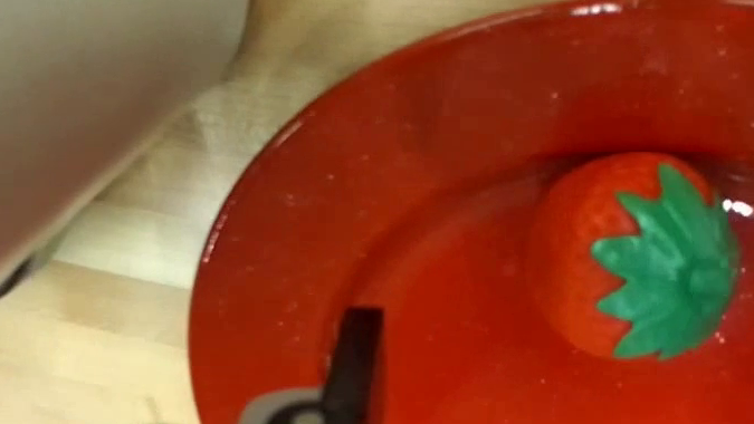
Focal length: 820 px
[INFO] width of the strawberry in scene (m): 0.041
